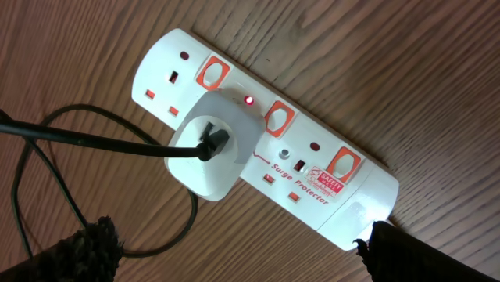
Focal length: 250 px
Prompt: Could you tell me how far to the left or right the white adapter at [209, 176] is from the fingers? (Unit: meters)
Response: 0.024 metres left.

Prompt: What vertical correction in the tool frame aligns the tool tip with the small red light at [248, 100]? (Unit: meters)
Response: 0.023 metres up.

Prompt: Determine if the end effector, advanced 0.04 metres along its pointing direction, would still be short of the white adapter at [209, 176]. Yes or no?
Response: Yes.

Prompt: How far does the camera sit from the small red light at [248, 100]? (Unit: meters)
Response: About 0.174 metres.

